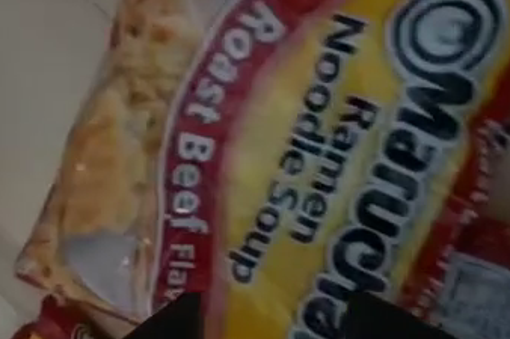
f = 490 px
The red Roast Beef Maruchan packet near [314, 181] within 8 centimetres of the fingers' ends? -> yes
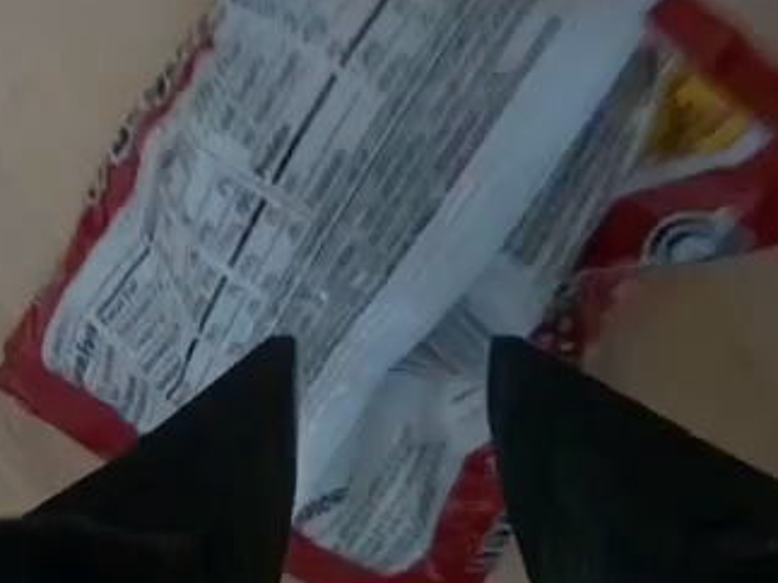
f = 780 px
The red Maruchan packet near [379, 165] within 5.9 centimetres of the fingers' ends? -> yes
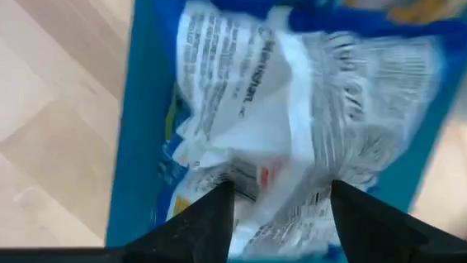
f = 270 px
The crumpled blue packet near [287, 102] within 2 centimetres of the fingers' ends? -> no
